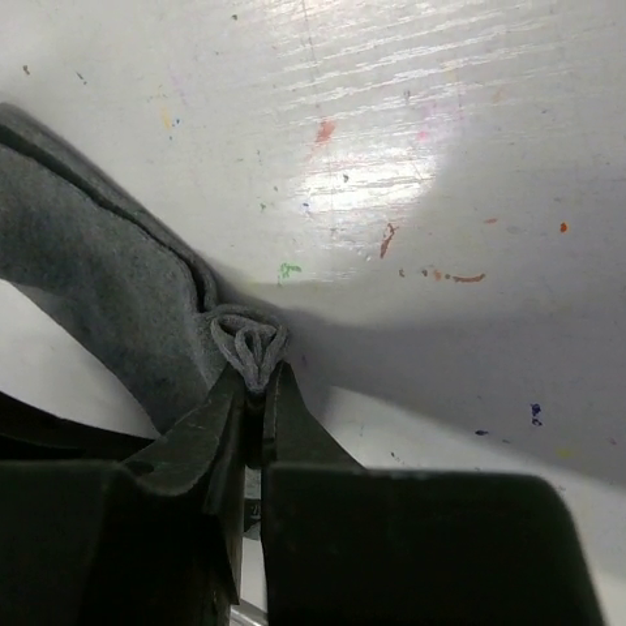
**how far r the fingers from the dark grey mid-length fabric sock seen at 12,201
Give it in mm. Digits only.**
95

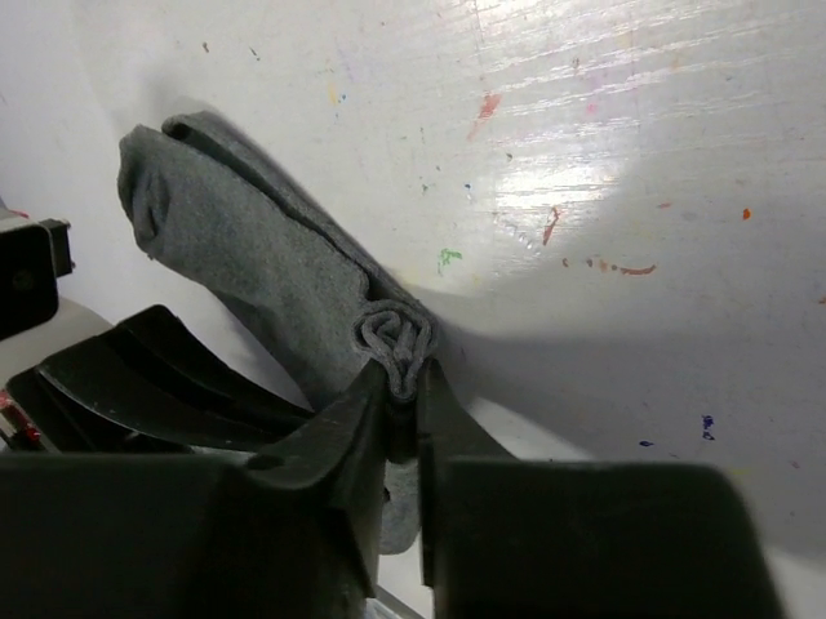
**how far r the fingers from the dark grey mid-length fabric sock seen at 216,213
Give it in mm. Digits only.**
90

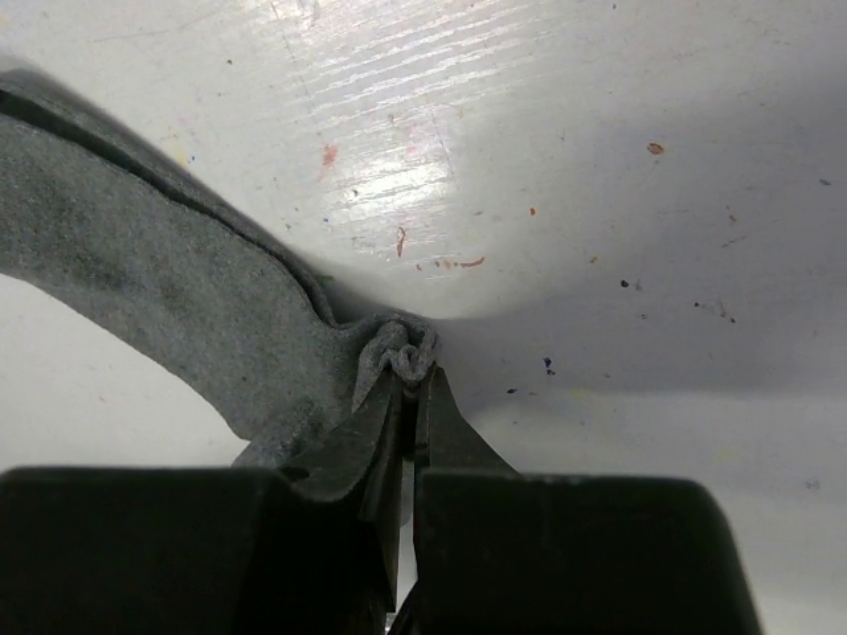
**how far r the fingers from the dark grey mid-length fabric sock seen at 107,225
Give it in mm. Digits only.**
111

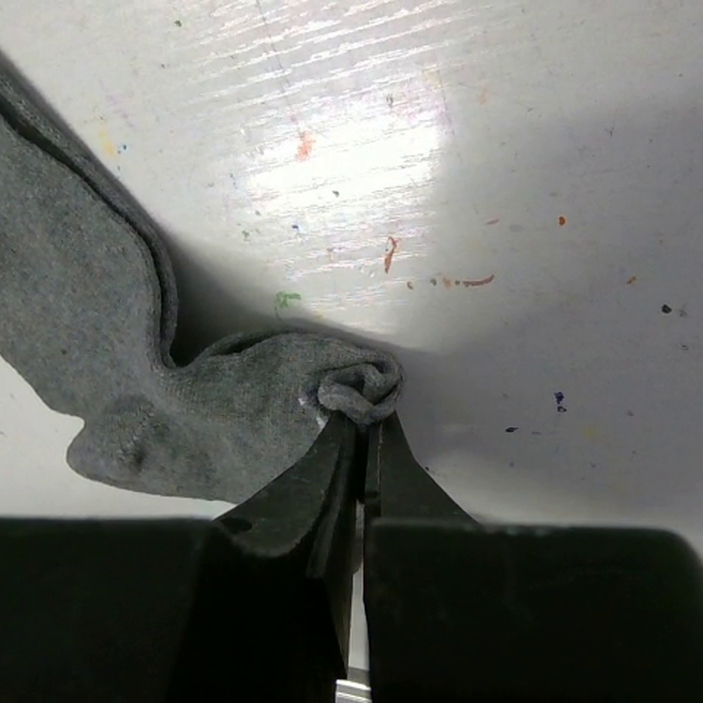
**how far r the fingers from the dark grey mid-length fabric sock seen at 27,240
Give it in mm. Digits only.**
98

